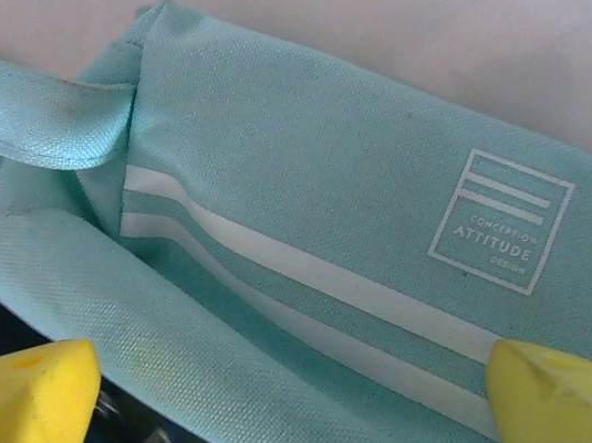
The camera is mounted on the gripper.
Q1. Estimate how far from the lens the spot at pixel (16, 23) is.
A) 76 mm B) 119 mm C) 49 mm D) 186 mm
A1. D) 186 mm

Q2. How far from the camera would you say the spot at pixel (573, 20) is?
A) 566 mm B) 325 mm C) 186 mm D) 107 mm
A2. D) 107 mm

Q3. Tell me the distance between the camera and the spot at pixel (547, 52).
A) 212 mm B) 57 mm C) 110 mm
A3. C) 110 mm

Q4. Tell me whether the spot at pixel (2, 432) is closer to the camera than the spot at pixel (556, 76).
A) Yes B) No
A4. A) Yes

